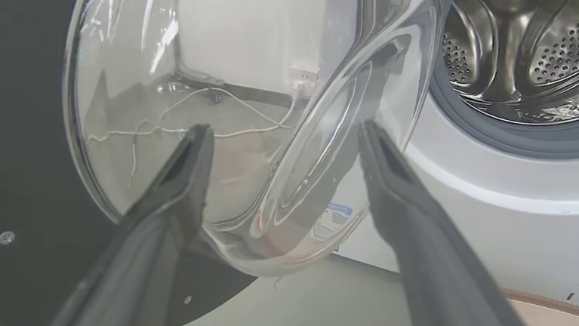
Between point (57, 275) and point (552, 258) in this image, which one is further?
point (552, 258)

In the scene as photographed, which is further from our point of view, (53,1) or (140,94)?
(140,94)

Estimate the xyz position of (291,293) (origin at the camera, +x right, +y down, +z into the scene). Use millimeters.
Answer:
(3, 237, 708)

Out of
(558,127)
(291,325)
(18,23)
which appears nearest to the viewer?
(18,23)

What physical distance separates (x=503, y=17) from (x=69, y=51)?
85.9 centimetres

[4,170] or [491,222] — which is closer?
[4,170]

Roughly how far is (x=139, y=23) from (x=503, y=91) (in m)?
0.883

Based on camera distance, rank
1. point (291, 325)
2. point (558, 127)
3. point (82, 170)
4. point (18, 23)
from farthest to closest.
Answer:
point (291, 325), point (558, 127), point (82, 170), point (18, 23)

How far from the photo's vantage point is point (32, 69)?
16.4 centimetres

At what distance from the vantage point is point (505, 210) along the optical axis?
561 millimetres

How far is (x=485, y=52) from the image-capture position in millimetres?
804

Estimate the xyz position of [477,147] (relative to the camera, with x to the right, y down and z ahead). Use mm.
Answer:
(277, -22, 541)

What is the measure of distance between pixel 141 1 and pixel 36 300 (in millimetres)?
172

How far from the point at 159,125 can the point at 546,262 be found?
0.632 metres

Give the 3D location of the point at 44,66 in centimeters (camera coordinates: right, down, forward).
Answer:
(-11.5, -4.5, 16.7)

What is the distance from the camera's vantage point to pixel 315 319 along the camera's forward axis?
670mm

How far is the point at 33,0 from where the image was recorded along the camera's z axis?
0.153 metres

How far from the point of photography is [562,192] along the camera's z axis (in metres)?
0.529

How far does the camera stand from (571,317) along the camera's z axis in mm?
524

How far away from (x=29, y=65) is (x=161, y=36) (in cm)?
6.3

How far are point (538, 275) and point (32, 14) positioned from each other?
72.6 cm

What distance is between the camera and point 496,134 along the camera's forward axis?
52.4 centimetres

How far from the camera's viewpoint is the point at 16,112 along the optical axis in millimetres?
167
